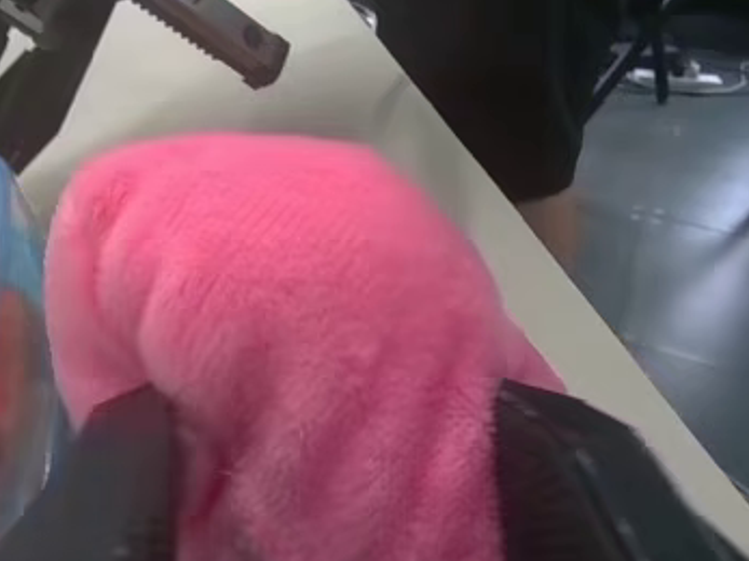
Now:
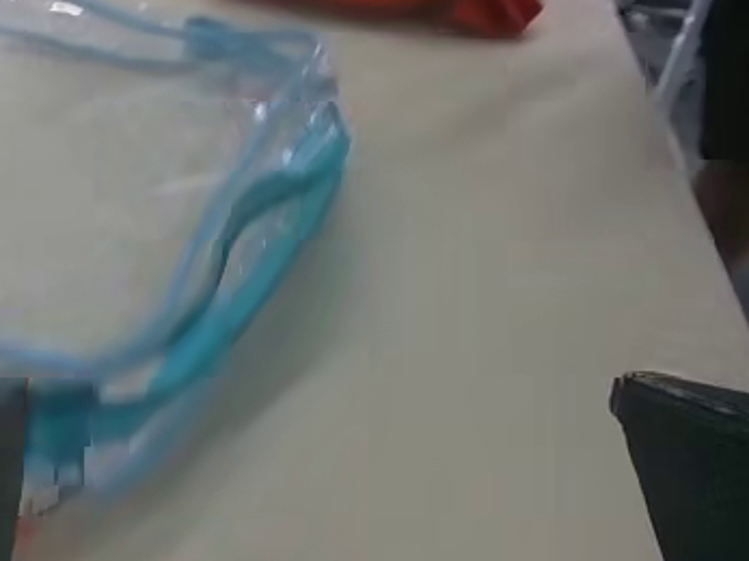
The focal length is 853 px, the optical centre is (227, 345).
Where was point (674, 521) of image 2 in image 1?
on the gripper
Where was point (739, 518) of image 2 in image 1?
on the gripper
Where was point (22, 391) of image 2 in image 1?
on the gripper
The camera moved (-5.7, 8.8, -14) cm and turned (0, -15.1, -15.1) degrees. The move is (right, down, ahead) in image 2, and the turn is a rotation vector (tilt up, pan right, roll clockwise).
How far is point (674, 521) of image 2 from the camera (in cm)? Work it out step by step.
Same point in image 1: it moves with the camera, so can't triangulate
Estimated depth ≈ 8.9 cm
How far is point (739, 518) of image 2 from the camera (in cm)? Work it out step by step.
Same point in image 1: it moves with the camera, so can't triangulate
Estimated depth ≈ 7.8 cm
